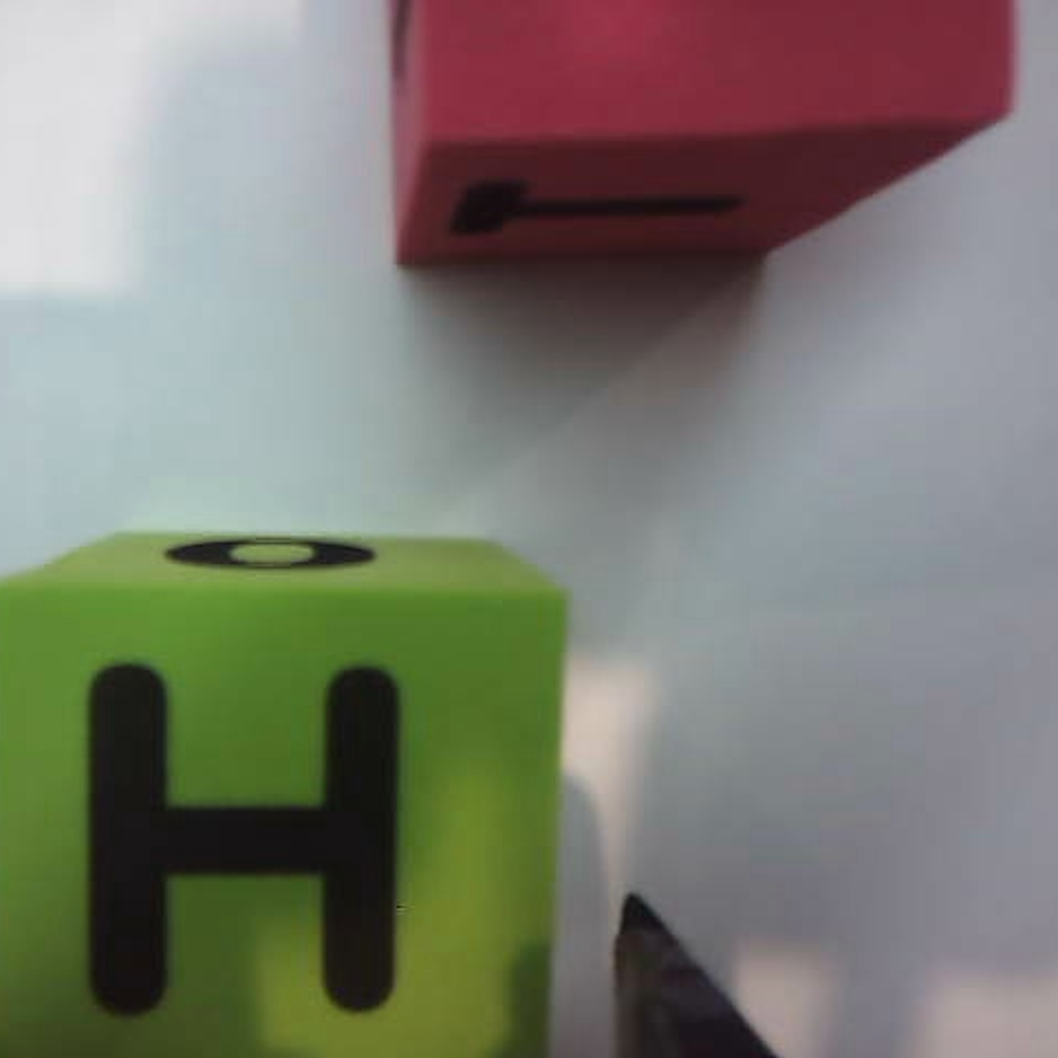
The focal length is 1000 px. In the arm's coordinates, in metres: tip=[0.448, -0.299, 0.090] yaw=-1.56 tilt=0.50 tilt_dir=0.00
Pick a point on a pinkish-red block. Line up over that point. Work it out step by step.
Pinkish-red block: pixel (693, 120)
Spot straight below the gripper: (317, 932)
Gap right in the image ~ 0.030 m
Gap up in the image ~ 0.072 m
Image right, in the arm's axes = (cos(yaw), sin(yaw)) = (cos(-1.56), sin(-1.56)) = (0.011, -1.000)
Image up, in the arm's axes = (-sin(yaw), cos(yaw)) = (1.000, 0.011)
Move = gap right * image right + gap up * image up = 0.030 * (0.011, -1.000) + 0.072 * (1.000, 0.011) = (0.072, -0.029) m
New position = tip + move = (0.448, -0.299) + (0.072, -0.029) = (0.520, -0.328) m
Distance to move = sqrt(0.072**2 + (-0.029)**2) = 0.078 m
Lined up before the move (within 0.02 m)? 0.078 >= 0.02, so no
